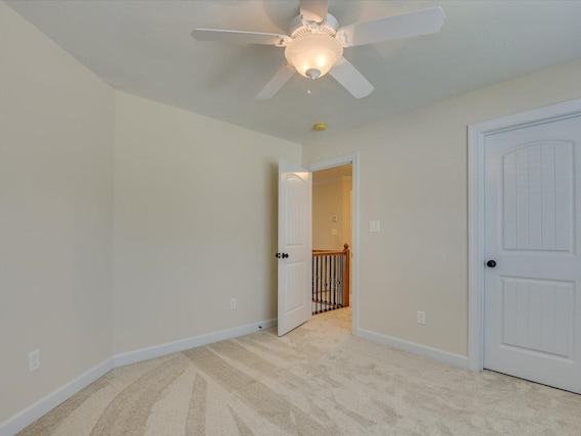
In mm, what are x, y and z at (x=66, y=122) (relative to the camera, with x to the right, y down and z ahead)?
(-1572, -675, 2110)

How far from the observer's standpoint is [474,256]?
2.57m

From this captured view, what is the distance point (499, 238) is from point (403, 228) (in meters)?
0.80

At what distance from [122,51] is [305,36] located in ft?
4.50

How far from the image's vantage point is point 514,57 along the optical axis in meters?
2.11

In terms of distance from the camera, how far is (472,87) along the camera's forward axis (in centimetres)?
254

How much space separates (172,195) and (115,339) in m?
1.36

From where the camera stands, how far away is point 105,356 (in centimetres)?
248

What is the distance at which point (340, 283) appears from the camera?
496 centimetres

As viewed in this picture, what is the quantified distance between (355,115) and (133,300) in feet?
9.12

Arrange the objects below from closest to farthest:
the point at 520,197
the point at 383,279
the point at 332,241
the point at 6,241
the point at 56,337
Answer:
the point at 6,241
the point at 56,337
the point at 520,197
the point at 383,279
the point at 332,241

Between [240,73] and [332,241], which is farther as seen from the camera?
[332,241]

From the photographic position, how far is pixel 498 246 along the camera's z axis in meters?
2.54

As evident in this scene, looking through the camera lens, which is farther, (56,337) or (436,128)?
(436,128)

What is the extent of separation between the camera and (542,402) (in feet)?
6.76

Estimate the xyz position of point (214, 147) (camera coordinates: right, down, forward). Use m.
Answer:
(-0.82, -0.76, 3.27)

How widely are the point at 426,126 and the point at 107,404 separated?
3420mm

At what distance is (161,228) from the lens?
285 cm

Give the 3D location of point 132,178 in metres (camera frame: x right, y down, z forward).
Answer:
(-1.42, -0.36, 2.70)

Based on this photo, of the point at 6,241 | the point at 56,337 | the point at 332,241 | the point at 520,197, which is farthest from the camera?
the point at 332,241

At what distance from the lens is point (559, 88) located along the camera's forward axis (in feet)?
7.27

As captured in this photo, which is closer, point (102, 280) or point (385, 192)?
point (102, 280)

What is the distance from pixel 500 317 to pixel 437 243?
752mm
